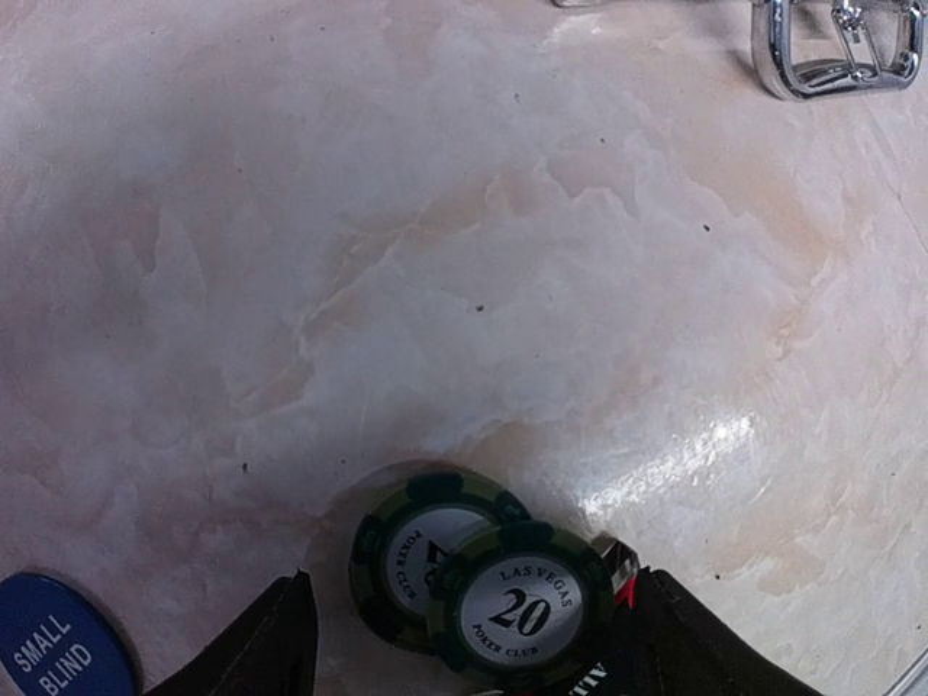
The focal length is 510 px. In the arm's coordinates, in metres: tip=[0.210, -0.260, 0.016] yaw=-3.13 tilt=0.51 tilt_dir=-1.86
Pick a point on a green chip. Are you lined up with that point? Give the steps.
Green chip: pixel (413, 529)
Spot straight below the gripper: (472, 602)
Error right in the image: about -0.011 m
Error up in the image: about 0.015 m
Image right, in the arm's axes = (cos(yaw), sin(yaw)) = (cos(-3.13), sin(-3.13)) = (-1.000, -0.012)
Image up, in the arm's axes = (-sin(yaw), cos(yaw)) = (0.012, -1.000)
Move = error right * image right + error up * image up = -0.011 * (-1.000, -0.012) + 0.015 * (0.012, -1.000) = (0.011, -0.015) m
New position = tip + move = (0.210, -0.260) + (0.011, -0.015) = (0.221, -0.275) m
Distance to move = sqrt(0.011^2 + (-0.015)^2) = 0.019 m
Lined up (within 0.02 m)? 0.019 < 0.02, so yes
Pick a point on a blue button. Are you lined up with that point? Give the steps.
Blue button: pixel (65, 638)
Spot straight below the gripper: (472, 602)
Error right in the image: about -0.102 m
Error up in the image: about -0.020 m
Image right, in the arm's axes = (cos(yaw), sin(yaw)) = (cos(-3.13), sin(-3.13)) = (-1.000, -0.012)
Image up, in the arm's axes = (-sin(yaw), cos(yaw)) = (0.012, -1.000)
Move = error right * image right + error up * image up = -0.102 * (-1.000, -0.012) + (-0.020) * (0.012, -1.000) = (0.102, 0.021) m
New position = tip + move = (0.210, -0.260) + (0.102, 0.021) = (0.312, -0.239) m
Distance to move = sqrt(0.102^2 + 0.021^2) = 0.104 m
Lined up (within 0.02 m)? 0.104 >= 0.02, so no
